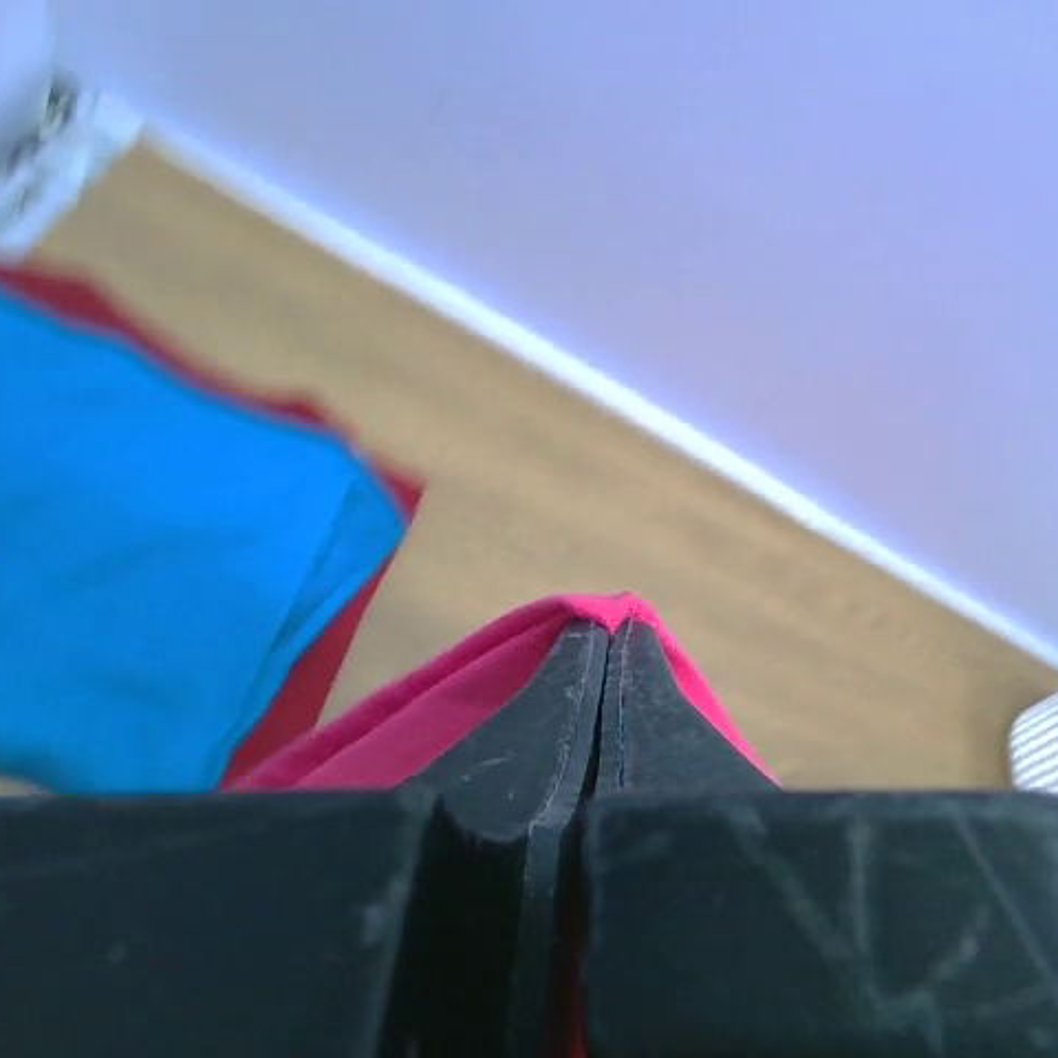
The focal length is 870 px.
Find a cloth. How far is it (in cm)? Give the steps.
Position in the image: (148, 538)
Endpoints: (13, 773), (180, 377)
Span in pixels = sqrt((180 - 13)^2 + (773 - 377)^2) = 430 px
True span ≈ 21.2 cm
Distance from the camera = focal length * true span / span in pixels = 870 * 21.2 / 430 = 42.9 cm
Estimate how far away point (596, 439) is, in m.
0.649
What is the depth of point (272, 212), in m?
0.575
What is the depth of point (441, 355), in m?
0.601
